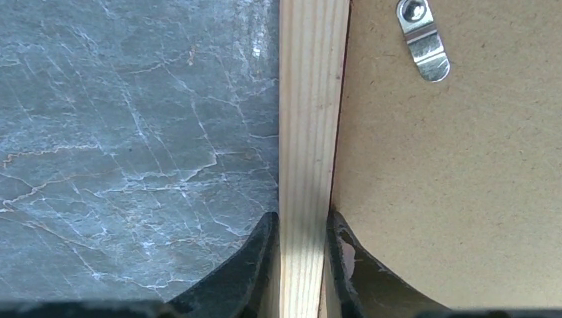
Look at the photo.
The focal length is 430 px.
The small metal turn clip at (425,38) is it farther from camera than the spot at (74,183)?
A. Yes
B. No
B.
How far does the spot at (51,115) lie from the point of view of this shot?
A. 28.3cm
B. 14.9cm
B.
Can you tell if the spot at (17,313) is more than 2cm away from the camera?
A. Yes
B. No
A.
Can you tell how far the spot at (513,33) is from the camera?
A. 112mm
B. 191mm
A.
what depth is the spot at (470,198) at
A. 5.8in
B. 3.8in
A.
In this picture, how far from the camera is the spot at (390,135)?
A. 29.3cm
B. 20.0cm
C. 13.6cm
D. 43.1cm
C.
